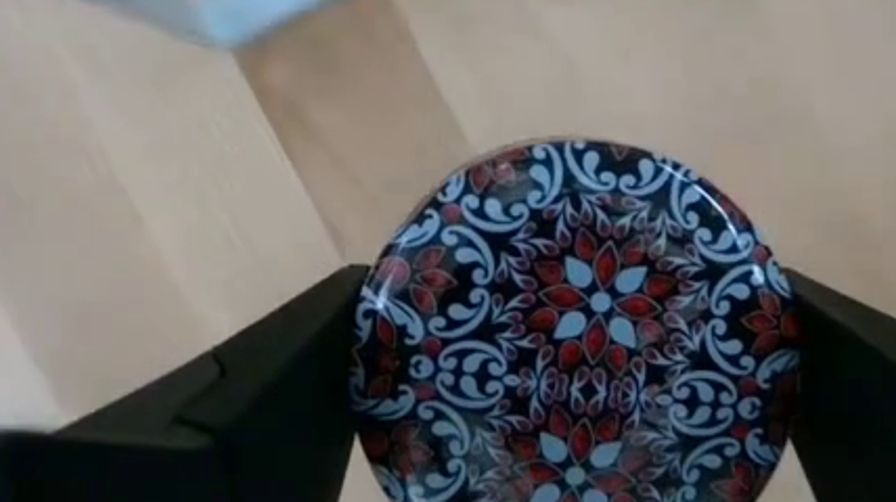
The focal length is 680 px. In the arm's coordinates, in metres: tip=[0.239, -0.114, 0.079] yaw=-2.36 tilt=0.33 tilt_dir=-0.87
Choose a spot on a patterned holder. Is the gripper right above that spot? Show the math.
Patterned holder: at (576, 371)
Spot straight below the gripper: (576, 300)
Gap right in the picture ≈ -0.002 m
Gap up in the picture ≈ -0.005 m
Picture right, in the arm's axes = (cos(yaw), sin(yaw)) = (cos(-2.36), sin(-2.36)) = (-0.710, -0.704)
Picture up, in the arm's axes = (-sin(yaw), cos(yaw)) = (0.704, -0.710)
Move = gap right * picture right + gap up * picture up = -0.002 * (-0.710, -0.704) + (-0.005) * (0.704, -0.710) = (-0.002, 0.005) m
Target = tip + move = (0.239, -0.114) + (-0.002, 0.005) = (0.237, -0.109) m
Length of the move = sqrt((-0.002)^2 + 0.005^2) = 0.005 m
Lined up (within 0.02 m)? 0.005 < 0.02, so yes
